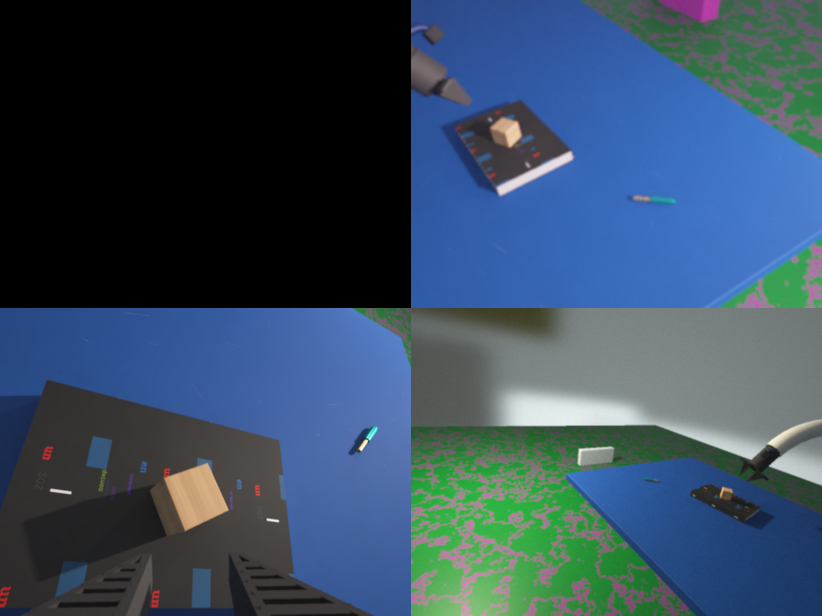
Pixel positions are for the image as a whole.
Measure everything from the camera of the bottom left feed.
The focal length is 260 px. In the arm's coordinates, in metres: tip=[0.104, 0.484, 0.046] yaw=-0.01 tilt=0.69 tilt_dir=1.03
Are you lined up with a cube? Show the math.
Cube: pixel (187, 499)
Spot straight below the gripper: (138, 564)
Gap right in the picture ≈ 0.023 m
Gap up in the picture ≈ 0.040 m
Picture right, in the arm's axes = (cos(yaw), sin(yaw)) = (cos(-0.01), sin(-0.01)) = (1.000, -0.010)
Picture up, in the arm's axes = (-sin(yaw), cos(yaw)) = (0.010, 1.000)
Move = gap right × picture right + gap up × picture up = 0.023 × (1.000, -0.010) + 0.040 × (0.010, 1.000) = (0.023, 0.040) m
Target = tip + move = (0.104, 0.484) + (0.023, 0.040) = (0.127, 0.524) m
Length of the move = √(0.023² + 0.040²) = 0.046 m
Lined up (within 0.02 m)? 0.046 ≥ 0.02, so no
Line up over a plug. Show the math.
Plug: pixel (367, 438)
Spot straight below the gripper: (138, 564)
Gap right in the picture ≈ 0.320 m
Gap up in the picture ≈ 0.157 m
Picture right, in the arm's axes = (cos(yaw), sin(yaw)) = (cos(-0.01), sin(-0.01)) = (1.000, -0.010)
Picture up, in the arm's axes = (-sin(yaw), cos(yaw)) = (0.010, 1.000)
Move = gap right × picture right + gap up × picture up = 0.320 × (1.000, -0.010) + 0.157 × (0.010, 1.000) = (0.322, 0.154) m
Target = tip + move = (0.104, 0.484) + (0.322, 0.154) = (0.426, 0.638) m
Length of the move = √(0.322² + 0.154²) = 0.357 m
Already lined up (within 0.02 m)? 0.357 ≥ 0.02, so no
